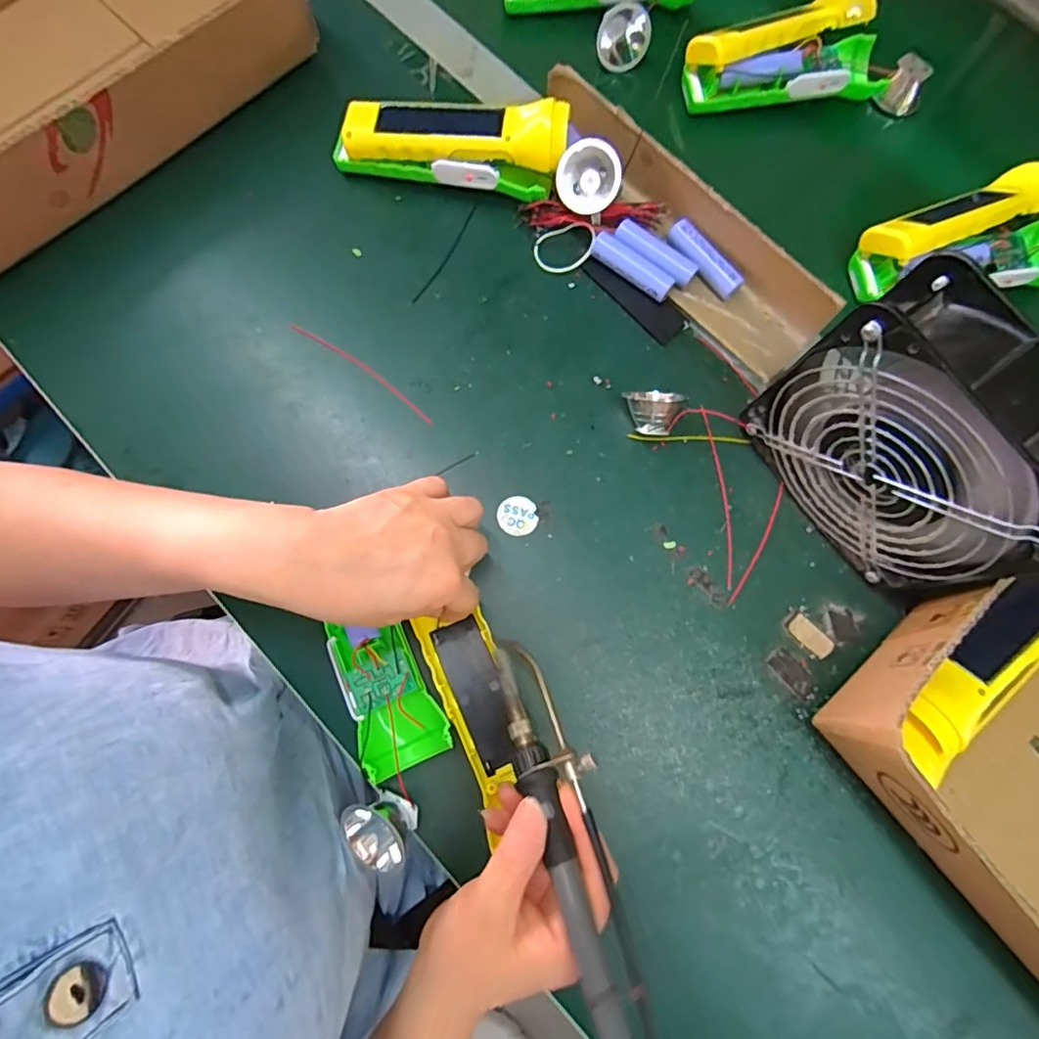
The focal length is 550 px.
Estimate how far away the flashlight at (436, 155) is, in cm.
41.1
